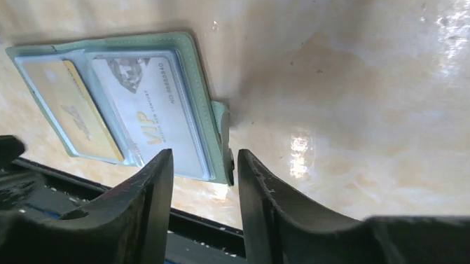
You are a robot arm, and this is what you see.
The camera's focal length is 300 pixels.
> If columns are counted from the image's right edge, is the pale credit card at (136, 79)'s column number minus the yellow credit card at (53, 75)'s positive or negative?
Negative
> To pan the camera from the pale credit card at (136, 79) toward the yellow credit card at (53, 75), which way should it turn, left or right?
Left
